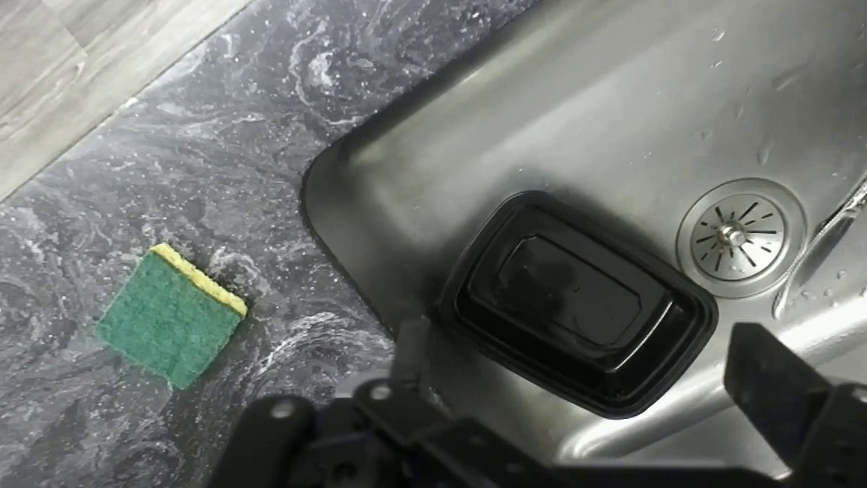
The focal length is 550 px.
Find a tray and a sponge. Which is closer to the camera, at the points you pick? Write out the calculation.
Tray: pixel (574, 288), depth ≈ 50.9 cm
Sponge: pixel (172, 323), depth ≈ 35.8 cm
Comparison: 35.8 < 50.9
Closer: sponge
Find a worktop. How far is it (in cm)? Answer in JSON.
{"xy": [233, 127], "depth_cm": 32.6}
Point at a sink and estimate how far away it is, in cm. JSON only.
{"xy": [586, 127], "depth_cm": 47.6}
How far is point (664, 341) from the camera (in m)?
0.514
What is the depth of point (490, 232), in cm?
48.2
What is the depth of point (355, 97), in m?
0.319
